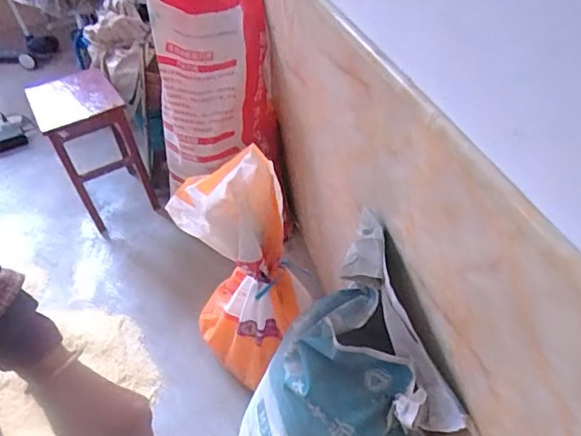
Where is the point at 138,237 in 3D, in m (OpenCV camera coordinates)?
(-0.544, 0.068, 1.878)

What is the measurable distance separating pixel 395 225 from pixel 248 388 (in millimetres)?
723

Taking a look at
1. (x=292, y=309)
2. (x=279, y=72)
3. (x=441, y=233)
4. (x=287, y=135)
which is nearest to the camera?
(x=441, y=233)

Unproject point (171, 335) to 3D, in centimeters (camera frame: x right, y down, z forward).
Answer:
(-34.4, 34.1, 151.8)

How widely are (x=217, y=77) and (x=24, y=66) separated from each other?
1628 mm

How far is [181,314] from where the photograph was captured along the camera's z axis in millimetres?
1591

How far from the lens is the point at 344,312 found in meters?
0.960

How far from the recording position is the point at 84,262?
177.1 centimetres

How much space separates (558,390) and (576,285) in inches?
5.39

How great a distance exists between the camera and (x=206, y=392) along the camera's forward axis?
1.377 meters

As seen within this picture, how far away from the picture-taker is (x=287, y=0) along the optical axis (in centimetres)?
107.8

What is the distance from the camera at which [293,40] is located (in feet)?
3.769

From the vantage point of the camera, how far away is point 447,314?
2.307ft

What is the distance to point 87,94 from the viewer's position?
1612mm

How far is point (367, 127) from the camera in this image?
83.5 centimetres

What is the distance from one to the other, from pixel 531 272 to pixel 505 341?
128 millimetres

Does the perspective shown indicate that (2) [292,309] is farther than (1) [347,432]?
Yes

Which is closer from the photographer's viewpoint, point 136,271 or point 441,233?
point 441,233

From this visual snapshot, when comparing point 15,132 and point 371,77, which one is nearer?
point 371,77

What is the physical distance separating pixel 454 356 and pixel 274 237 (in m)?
0.451

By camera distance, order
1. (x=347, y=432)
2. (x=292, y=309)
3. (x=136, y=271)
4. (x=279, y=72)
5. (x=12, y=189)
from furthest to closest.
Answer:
1. (x=12, y=189)
2. (x=136, y=271)
3. (x=279, y=72)
4. (x=292, y=309)
5. (x=347, y=432)

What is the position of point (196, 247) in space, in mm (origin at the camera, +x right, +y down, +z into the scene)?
(-340, 107, 1906)

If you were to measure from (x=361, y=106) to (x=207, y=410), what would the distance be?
91.1 centimetres
